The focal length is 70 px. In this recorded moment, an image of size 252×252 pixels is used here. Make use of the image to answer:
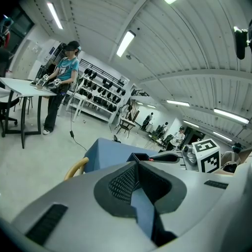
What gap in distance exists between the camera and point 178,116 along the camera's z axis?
4.112 metres

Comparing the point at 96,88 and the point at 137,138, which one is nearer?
the point at 96,88

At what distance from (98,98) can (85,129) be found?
1.524 m

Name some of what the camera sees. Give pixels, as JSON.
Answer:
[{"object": "pen holder", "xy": [139, 158]}]

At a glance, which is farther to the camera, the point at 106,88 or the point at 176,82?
the point at 106,88

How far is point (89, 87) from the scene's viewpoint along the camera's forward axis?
110.45 inches

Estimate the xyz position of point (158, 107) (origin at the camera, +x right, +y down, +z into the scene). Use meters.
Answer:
(2.188, -1.227, 4.617)

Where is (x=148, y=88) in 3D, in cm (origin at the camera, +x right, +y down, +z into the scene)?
(129.4, -218.5, 391.9)

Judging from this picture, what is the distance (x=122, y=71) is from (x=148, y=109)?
2.915 meters

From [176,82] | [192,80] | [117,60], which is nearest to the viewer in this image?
[192,80]

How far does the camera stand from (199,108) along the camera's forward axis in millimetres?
2366

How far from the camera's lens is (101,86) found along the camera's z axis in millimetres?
2842

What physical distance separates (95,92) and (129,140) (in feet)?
8.149

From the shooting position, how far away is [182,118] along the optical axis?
4.109 m

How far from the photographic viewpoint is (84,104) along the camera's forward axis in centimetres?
365.5

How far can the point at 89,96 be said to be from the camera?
2837mm

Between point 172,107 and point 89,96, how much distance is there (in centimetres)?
470.6

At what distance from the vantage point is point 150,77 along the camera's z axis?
288.3 cm
